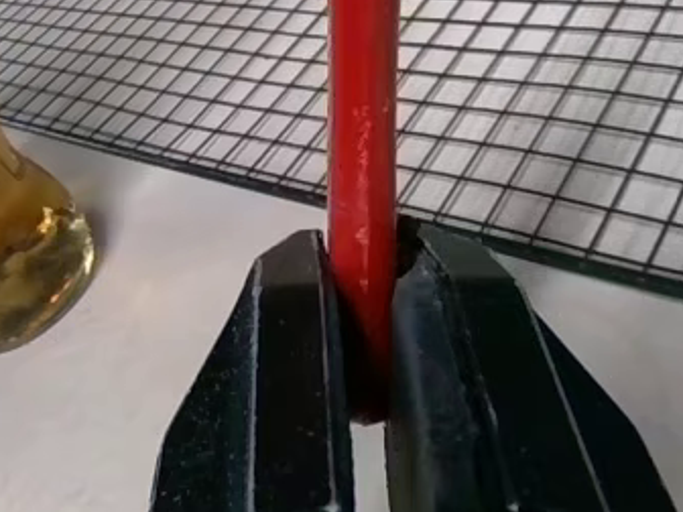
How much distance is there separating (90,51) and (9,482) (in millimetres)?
181

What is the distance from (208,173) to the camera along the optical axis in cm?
23.9

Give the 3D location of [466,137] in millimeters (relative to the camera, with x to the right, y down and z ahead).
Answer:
(32, -31, 209)

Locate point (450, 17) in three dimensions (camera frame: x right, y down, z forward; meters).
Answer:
(0.033, -0.073, 0.241)

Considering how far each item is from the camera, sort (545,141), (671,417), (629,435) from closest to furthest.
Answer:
(629,435), (671,417), (545,141)

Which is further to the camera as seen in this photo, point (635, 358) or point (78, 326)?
point (78, 326)

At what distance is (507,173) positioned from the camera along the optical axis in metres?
0.197

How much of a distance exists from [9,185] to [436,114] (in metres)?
0.118

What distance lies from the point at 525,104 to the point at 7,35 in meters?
0.251

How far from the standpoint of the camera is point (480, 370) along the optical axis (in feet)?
0.227

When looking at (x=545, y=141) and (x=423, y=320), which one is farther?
(x=545, y=141)

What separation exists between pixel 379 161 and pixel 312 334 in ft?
0.062

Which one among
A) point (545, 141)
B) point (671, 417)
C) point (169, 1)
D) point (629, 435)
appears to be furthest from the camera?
point (169, 1)

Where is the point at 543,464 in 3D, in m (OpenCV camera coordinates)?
(0.015, 0.016, 0.063)

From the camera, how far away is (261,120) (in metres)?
0.245

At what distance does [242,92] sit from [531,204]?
110mm

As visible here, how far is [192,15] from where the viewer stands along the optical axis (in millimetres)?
299

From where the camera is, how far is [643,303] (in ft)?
0.550

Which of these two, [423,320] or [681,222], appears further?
[681,222]

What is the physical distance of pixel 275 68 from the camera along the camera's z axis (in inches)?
10.23

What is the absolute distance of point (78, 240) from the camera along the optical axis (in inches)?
8.96

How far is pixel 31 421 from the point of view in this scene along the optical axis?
0.205m

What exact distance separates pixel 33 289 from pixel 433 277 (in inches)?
6.51
